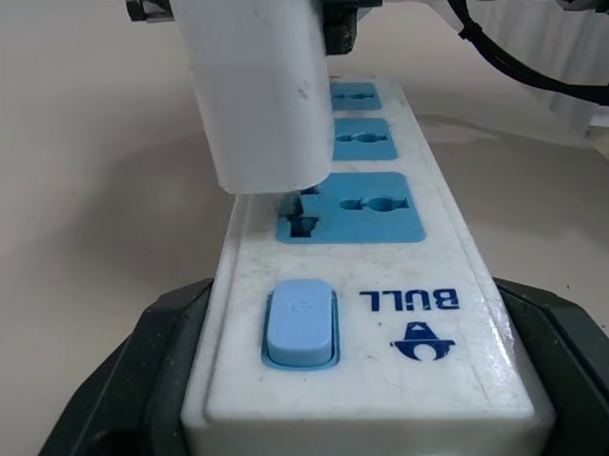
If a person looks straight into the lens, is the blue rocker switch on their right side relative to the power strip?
yes
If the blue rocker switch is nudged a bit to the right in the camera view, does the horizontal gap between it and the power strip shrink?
yes
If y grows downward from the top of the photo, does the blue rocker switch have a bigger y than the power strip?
no
